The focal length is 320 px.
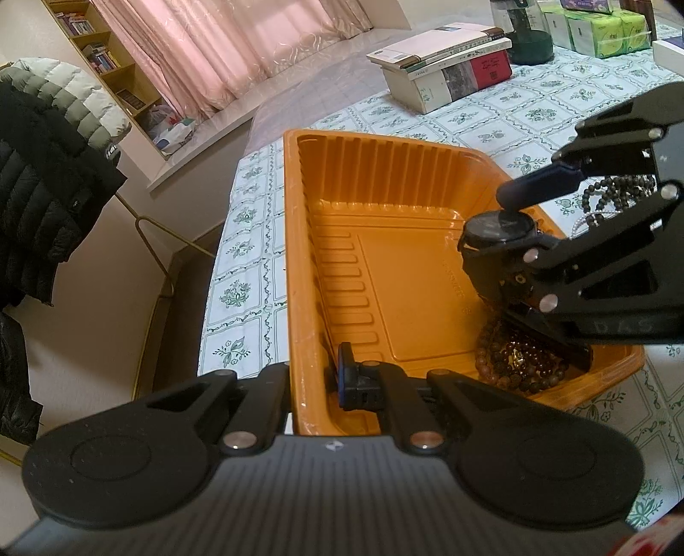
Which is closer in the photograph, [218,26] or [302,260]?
[302,260]

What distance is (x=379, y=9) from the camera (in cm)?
124.4

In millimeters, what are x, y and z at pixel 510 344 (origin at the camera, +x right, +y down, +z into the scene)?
(118, 50, 185)

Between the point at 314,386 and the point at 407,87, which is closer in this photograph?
the point at 314,386

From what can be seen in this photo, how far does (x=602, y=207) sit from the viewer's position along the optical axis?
0.739ft

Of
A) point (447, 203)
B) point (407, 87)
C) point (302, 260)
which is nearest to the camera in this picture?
point (302, 260)

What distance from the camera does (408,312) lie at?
211 mm

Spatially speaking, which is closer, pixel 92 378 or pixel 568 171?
pixel 568 171

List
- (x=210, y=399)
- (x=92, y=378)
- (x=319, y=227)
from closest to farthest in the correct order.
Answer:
(x=210, y=399) < (x=319, y=227) < (x=92, y=378)

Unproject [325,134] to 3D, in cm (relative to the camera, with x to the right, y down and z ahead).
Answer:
(-0.7, -11.9, 26.3)

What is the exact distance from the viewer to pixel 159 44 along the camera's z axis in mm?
1411

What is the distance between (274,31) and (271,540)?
218.3 cm

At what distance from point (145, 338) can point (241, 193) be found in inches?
42.63

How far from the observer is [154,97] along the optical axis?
1.69m

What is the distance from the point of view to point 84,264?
1.03 m

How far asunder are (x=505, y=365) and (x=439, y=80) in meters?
0.49

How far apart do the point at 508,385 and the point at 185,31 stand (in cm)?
224.6

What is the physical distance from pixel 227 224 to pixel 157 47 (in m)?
1.87

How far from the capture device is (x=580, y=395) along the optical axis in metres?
0.12

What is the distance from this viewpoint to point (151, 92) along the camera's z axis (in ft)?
5.46

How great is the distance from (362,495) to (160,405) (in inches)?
2.05

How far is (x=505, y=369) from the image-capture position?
0.17m

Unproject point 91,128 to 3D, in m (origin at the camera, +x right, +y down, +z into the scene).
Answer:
(-0.701, -0.409, 0.653)
